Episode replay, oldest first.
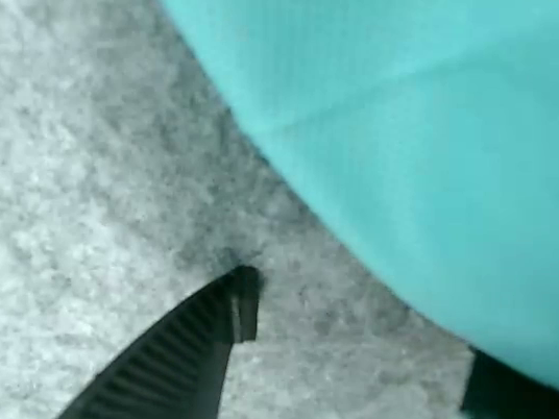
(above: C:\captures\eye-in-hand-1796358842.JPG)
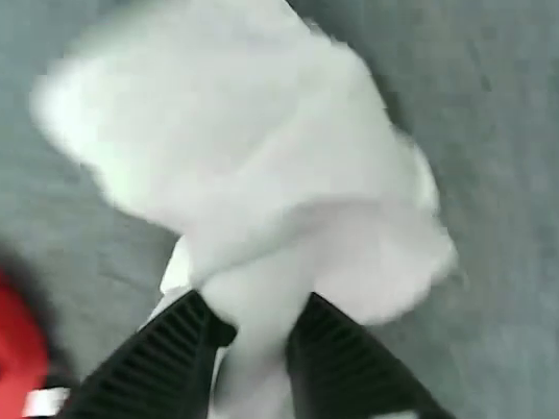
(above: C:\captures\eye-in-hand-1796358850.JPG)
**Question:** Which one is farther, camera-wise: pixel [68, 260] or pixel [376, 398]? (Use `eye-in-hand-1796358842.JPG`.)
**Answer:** pixel [376, 398]

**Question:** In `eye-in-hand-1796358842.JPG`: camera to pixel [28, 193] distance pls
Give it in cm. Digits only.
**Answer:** 9.4

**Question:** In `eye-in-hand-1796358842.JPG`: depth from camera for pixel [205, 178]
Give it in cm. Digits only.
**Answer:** 9.3

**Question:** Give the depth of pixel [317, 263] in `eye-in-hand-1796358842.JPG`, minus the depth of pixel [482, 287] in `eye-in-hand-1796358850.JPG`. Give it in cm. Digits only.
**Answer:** -12.6

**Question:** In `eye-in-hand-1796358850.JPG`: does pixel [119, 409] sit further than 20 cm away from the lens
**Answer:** no

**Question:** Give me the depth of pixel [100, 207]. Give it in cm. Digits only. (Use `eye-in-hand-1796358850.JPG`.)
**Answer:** 23.9

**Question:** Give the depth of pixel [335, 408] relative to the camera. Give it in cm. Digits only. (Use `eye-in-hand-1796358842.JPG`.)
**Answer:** 14.6

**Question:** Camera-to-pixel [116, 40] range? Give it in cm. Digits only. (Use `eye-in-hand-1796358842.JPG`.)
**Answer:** 7.6

